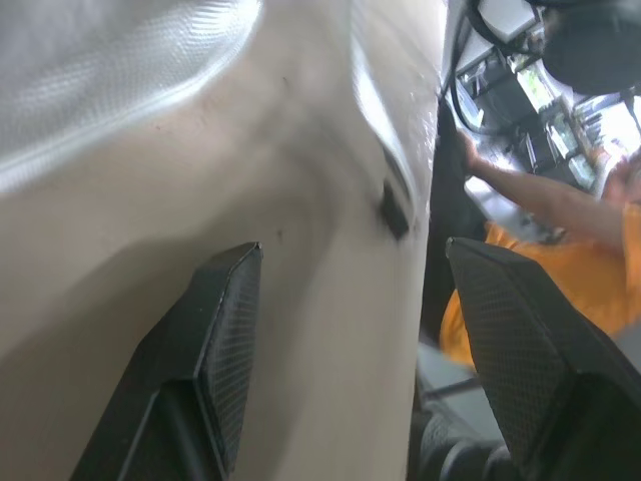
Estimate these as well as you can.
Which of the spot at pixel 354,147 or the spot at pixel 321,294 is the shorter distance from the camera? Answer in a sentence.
The nearer to the camera, of the spot at pixel 354,147 and the spot at pixel 321,294, is the spot at pixel 321,294.
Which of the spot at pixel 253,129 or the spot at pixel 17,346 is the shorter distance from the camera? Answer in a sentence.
The nearer to the camera, of the spot at pixel 253,129 and the spot at pixel 17,346, is the spot at pixel 17,346.
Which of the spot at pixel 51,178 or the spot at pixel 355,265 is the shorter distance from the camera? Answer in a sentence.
The nearer to the camera, of the spot at pixel 51,178 and the spot at pixel 355,265, is the spot at pixel 51,178.
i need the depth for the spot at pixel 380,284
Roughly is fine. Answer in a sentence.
The spot at pixel 380,284 sits 15cm from the camera.
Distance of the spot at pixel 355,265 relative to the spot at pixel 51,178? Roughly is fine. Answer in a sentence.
A straight line from the spot at pixel 51,178 to the spot at pixel 355,265 would be 9cm long.
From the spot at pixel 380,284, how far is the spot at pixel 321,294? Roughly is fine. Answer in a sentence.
The Euclidean distance from the spot at pixel 380,284 to the spot at pixel 321,294 measures 3cm.
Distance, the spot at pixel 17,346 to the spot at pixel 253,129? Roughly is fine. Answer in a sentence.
The straight-line distance between the spot at pixel 17,346 and the spot at pixel 253,129 is 9cm.
